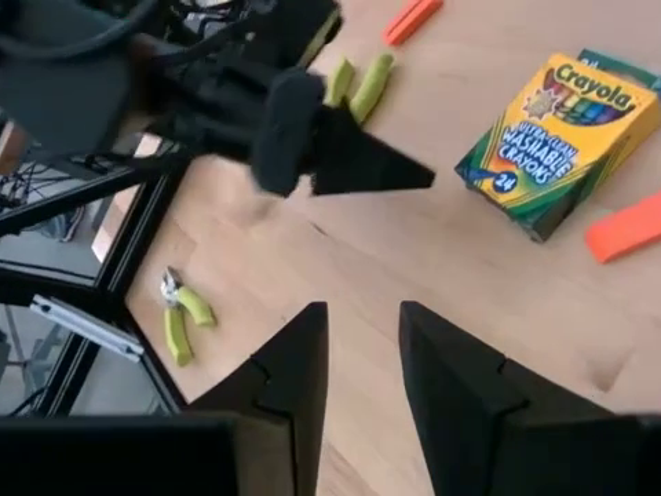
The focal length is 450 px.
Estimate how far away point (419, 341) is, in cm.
8.7
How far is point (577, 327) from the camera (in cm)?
25.4
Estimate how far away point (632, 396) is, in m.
0.23
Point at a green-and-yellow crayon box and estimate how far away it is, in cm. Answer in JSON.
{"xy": [576, 126], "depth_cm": 26.3}
